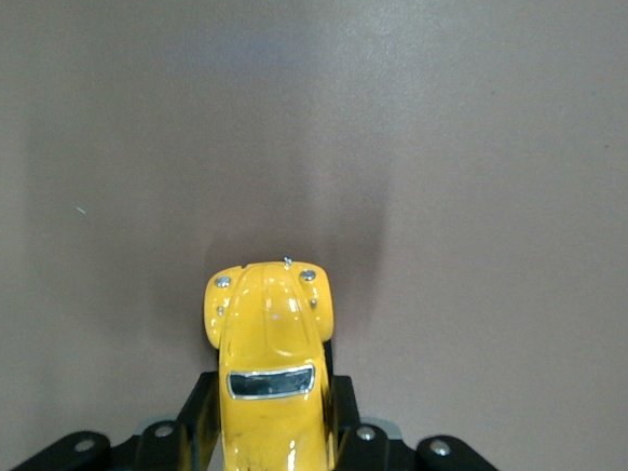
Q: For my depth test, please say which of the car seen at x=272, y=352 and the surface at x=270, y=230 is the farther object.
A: The surface at x=270, y=230
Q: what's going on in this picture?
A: a robot gripper is holding a small toy car over a plain, smooth greyish surface.
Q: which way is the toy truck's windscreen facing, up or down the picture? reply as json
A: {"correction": "it's a toy car, not a truck", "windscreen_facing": "up"}
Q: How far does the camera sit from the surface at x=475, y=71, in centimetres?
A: About 16.4cm
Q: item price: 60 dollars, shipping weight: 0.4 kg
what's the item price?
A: 60 dollars
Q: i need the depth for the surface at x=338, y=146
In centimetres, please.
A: About 16.2cm
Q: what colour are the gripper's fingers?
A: the gripper's fingers are black.
